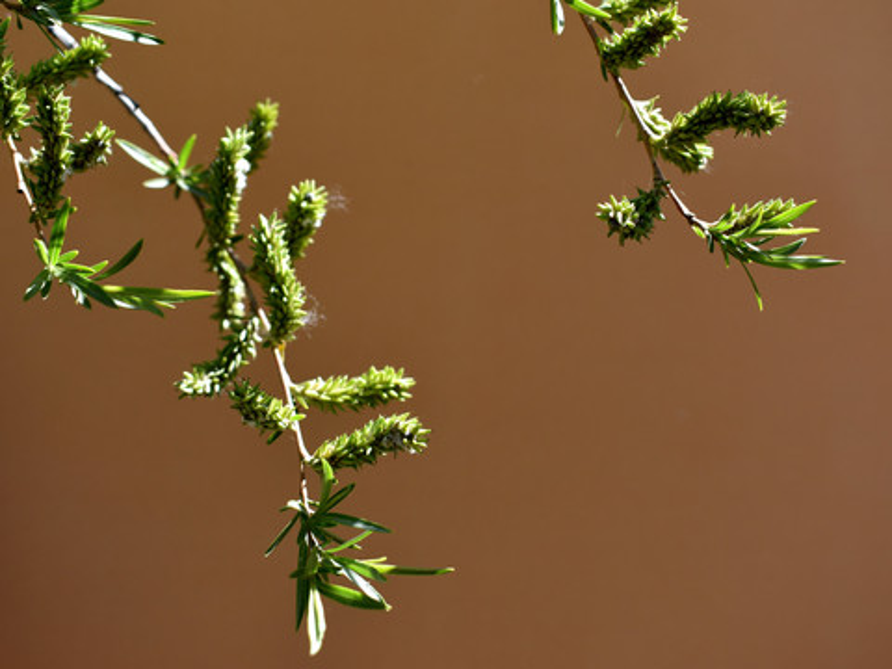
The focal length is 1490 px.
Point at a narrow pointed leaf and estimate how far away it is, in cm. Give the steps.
Position in the image: (350, 597)
Opposite edges: (316, 586), (387, 608)
Apparent size = √((387 − 316)² + (608 − 586)²) = 74 px
Actual size ≈ 1.8 cm
Depth = focal length × actual size ÷ apparent size = 1490 × 1.8 ÷ 74 = 36.2 cm
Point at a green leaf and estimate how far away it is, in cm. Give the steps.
Position in the image: (118, 28)
Opposite edges: (69, 21), (162, 39)
Apparent size = √((162 − 69)² + (39 − 21)²) = 95 px
Actual size ≈ 2.6 cm
Depth = focal length × actual size ÷ apparent size = 1490 × 2.6 ÷ 95 = 40.8 cm
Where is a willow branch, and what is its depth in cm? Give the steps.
Position in the image: (645, 136)
Opposite edges: (580, 13), (701, 229)
Apparent size = √((701 − 580)² + (229 − 13)²) = 248 px
Actual size ≈ 6.1 cm
Depth = focal length × actual size ÷ apparent size = 1490 × 6.1 ÷ 248 = 36.6 cm
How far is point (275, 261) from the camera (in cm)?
31.5
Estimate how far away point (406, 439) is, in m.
0.339
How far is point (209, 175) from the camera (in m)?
0.313
